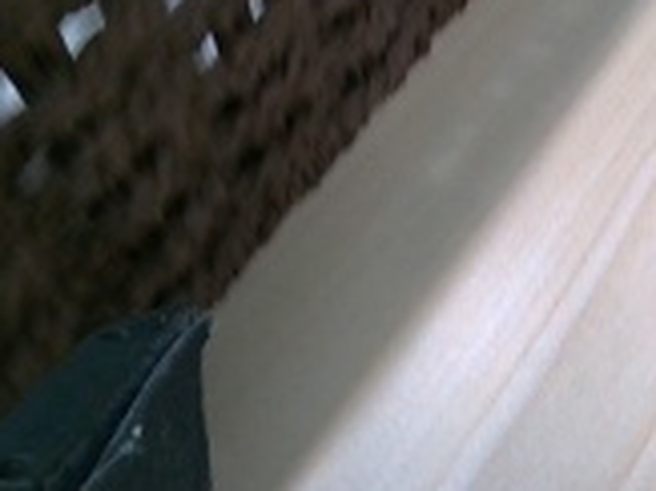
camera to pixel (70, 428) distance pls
0.073 m

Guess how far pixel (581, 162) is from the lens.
0.162 m

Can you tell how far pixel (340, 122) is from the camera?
0.160 m

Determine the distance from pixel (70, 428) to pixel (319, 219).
0.091 m

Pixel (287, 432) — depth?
0.140 m

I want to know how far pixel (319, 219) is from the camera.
0.160 m

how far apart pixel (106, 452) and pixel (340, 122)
0.097 m

